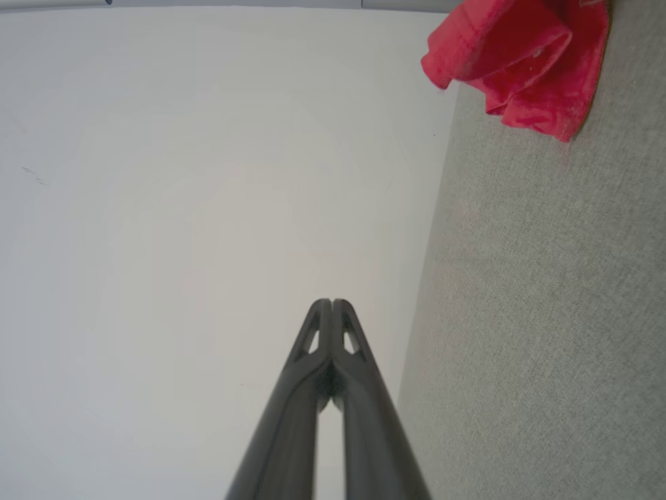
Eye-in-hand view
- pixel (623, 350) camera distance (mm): 133
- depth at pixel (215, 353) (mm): 727
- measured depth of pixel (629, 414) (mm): 128
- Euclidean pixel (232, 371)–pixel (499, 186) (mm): 692
